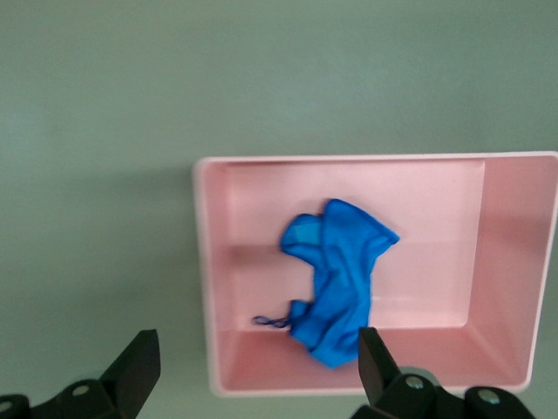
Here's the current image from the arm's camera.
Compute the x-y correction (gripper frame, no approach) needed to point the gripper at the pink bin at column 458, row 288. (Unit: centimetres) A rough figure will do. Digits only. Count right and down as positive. [23, 7]
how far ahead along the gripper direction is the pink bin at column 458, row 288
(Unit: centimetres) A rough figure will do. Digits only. 25
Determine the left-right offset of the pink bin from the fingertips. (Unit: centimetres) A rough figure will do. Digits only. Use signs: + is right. 23
